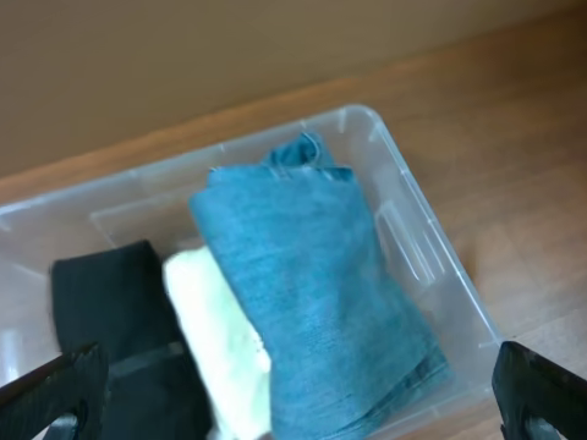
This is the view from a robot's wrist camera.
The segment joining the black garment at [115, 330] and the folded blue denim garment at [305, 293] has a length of 194 mm.
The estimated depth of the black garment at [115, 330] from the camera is 362 mm.
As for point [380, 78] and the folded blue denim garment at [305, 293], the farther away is point [380, 78].
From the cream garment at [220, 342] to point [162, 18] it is 319 mm.
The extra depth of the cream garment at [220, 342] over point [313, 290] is 73 mm.
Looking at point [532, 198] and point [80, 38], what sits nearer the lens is point [80, 38].
